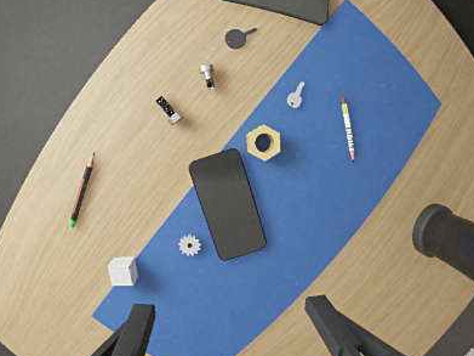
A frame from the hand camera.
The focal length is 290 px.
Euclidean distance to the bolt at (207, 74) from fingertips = 0.29 metres
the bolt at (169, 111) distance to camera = 0.35 metres
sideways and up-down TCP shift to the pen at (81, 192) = 0.18 metres left / 0.01 metres up
